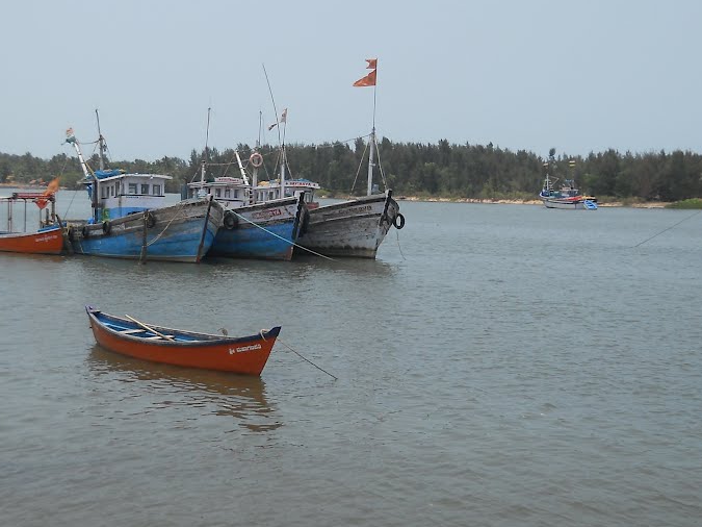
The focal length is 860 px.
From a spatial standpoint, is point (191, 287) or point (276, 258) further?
point (276, 258)

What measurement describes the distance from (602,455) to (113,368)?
384 inches

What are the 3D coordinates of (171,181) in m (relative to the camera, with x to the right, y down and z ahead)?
(-8.97, -4.07, 42.35)

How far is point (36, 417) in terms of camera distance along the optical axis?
1361 cm

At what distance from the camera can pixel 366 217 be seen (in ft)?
136

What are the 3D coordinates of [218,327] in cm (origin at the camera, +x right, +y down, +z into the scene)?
(-358, 173, 2304)

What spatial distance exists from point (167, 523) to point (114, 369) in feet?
26.9

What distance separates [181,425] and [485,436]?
191 inches

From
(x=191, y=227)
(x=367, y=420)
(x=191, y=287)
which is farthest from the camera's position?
(x=191, y=227)

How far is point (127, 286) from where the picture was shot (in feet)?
101

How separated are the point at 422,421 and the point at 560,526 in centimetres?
440

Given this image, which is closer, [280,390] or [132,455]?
[132,455]

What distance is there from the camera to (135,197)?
4016 cm

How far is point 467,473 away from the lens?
12037 millimetres

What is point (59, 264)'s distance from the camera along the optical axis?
37.2m

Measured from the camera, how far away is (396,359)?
1987cm

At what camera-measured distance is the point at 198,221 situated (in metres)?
37.0

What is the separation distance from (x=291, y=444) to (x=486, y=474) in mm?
2982

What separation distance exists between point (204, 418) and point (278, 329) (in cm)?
251

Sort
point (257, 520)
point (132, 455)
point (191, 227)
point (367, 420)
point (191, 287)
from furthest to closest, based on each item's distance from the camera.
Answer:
1. point (191, 227)
2. point (191, 287)
3. point (367, 420)
4. point (132, 455)
5. point (257, 520)

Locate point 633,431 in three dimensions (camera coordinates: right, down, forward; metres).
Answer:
(4.65, 2.78, 14.56)

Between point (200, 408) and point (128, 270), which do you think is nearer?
point (200, 408)

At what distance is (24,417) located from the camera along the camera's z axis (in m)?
13.6
